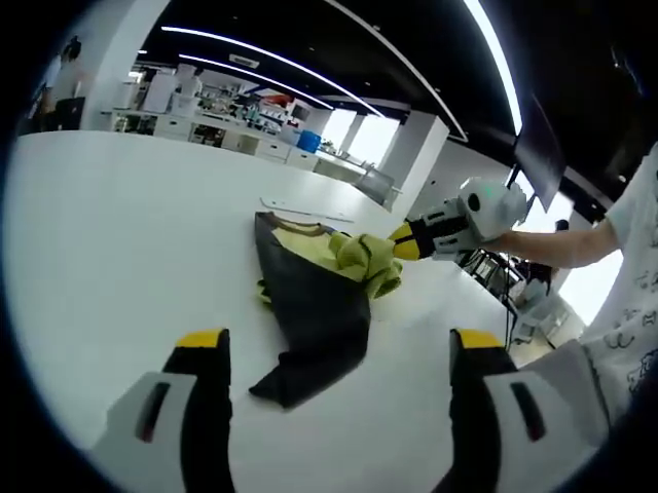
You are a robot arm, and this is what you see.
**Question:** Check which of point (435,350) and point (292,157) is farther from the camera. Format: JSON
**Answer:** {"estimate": "point (292,157)"}

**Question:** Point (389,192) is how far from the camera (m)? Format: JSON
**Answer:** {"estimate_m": 3.03}

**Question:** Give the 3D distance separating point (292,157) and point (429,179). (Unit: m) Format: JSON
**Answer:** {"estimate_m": 4.06}

